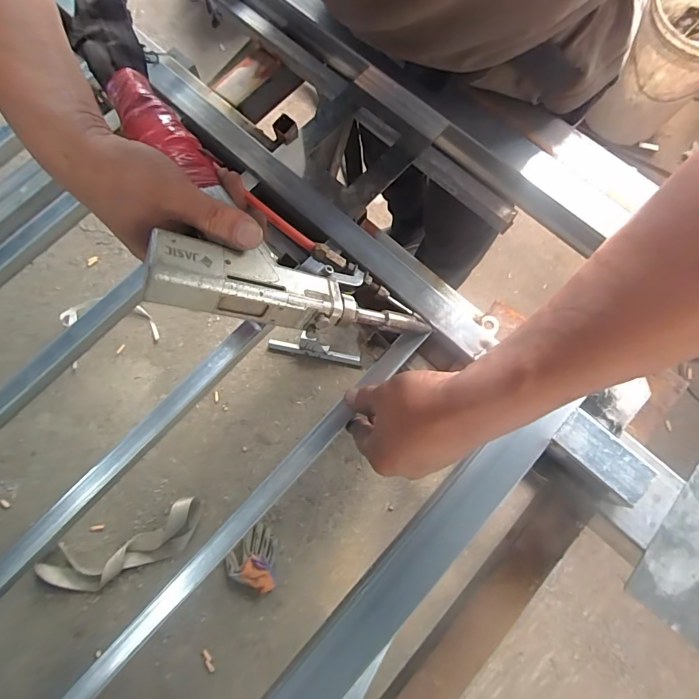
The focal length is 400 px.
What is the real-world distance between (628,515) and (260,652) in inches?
40.36

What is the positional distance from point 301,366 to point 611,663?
109.7 cm

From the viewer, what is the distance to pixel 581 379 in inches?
8.61

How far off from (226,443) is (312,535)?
1.135ft

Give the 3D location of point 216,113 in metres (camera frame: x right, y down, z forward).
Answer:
(-0.144, -0.256, 0.435)

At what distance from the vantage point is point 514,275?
1.25m

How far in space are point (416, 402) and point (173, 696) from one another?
114.3 cm

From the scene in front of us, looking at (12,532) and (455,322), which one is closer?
(455,322)

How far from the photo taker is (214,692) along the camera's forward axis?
3.193ft

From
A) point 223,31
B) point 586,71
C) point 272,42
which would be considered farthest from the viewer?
point 223,31

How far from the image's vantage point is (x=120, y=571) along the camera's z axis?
3.384ft

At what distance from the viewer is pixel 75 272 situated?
1.23 meters

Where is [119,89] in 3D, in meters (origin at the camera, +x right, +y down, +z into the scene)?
(-0.180, -0.203, 0.312)

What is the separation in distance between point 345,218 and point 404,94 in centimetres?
16.4

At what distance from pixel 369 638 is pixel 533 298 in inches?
44.15

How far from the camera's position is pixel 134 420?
1149 millimetres

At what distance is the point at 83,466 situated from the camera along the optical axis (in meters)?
1.09

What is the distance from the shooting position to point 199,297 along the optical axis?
0.843 feet

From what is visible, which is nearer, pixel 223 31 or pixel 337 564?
pixel 337 564

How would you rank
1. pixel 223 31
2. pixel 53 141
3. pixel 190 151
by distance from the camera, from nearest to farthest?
1. pixel 53 141
2. pixel 190 151
3. pixel 223 31

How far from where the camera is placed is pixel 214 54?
1.41 m

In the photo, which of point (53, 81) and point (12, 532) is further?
point (12, 532)

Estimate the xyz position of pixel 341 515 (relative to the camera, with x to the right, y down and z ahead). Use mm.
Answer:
(-21, 451, 1089)
